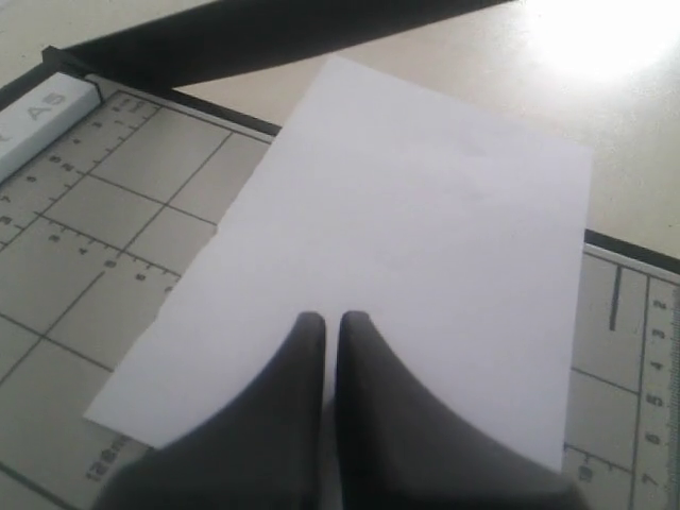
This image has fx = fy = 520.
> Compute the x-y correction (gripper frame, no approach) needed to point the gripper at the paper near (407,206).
right by 21 millimeters / up by 20 millimeters
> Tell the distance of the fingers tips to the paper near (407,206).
66 millimeters
